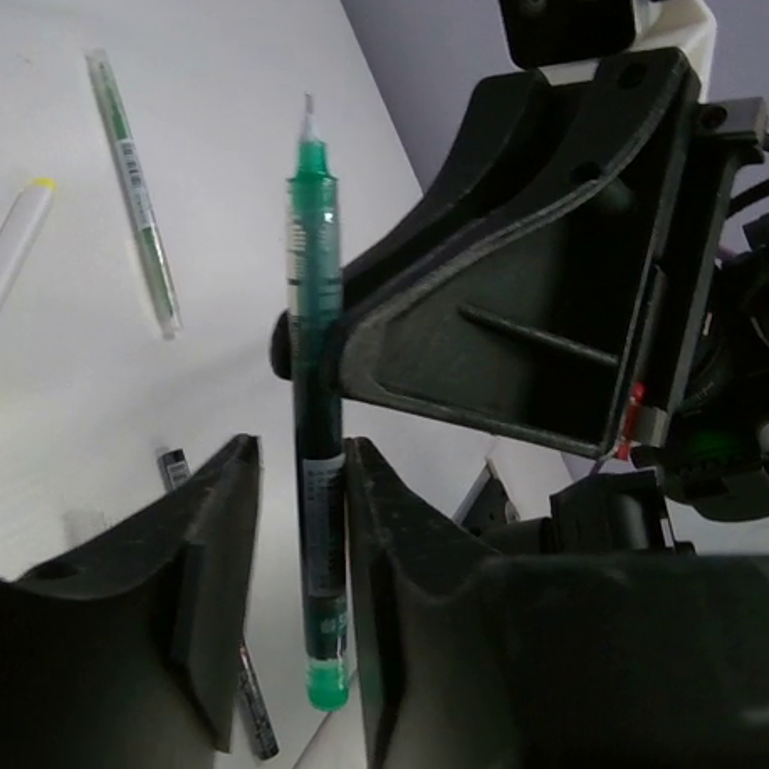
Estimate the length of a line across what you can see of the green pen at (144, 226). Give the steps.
Physical size ~ 15.7 cm
Endpoints: (97, 51), (174, 336)
Size in pixels = sqrt((174 - 97)**2 + (336 - 51)**2) = 295 px
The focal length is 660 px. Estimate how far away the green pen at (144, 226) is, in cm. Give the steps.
Depth = focal length * physical size / size in pixels = 660 * 15.7 / 295 = 35.1 cm
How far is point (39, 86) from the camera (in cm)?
30.4
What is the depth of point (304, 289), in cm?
11.9
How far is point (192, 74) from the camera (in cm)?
40.7
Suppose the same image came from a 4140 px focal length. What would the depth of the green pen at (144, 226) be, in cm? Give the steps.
Depth = focal length * physical size / size in pixels = 4140 * 15.7 / 295 = 220.3 cm
